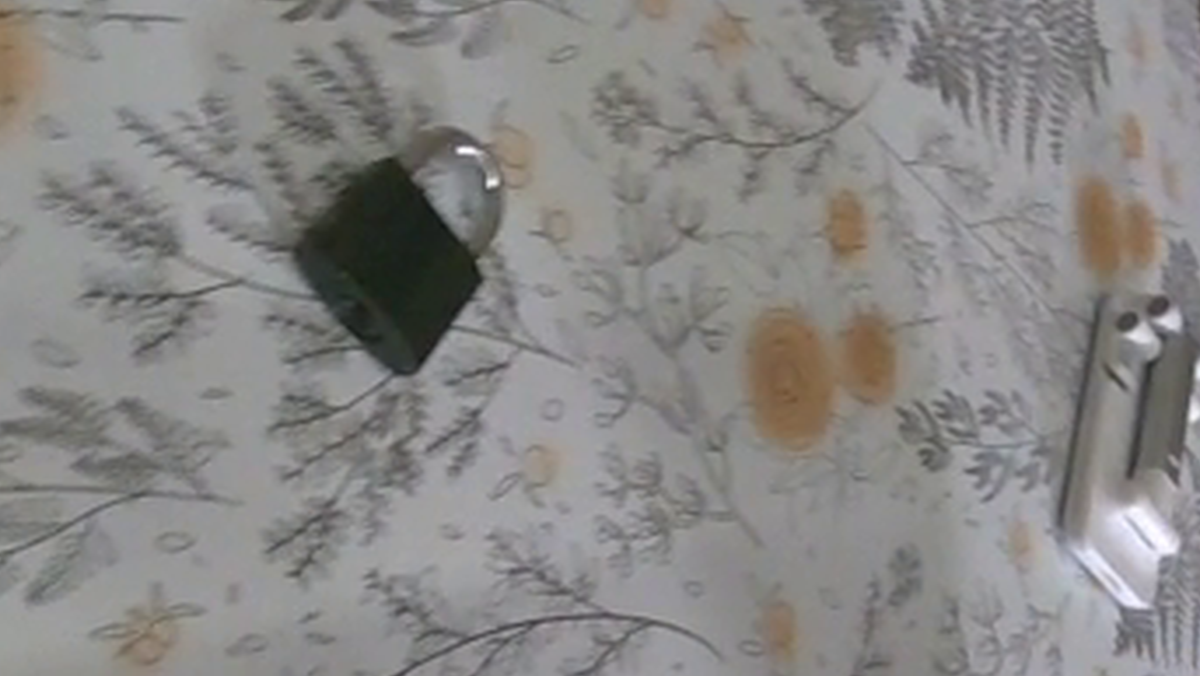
> Judging by the image, how wide do you think the dark padlock is? [mm] Just the number.
31
> How far back from the lens is the dark padlock? [mm] Just the number.
256
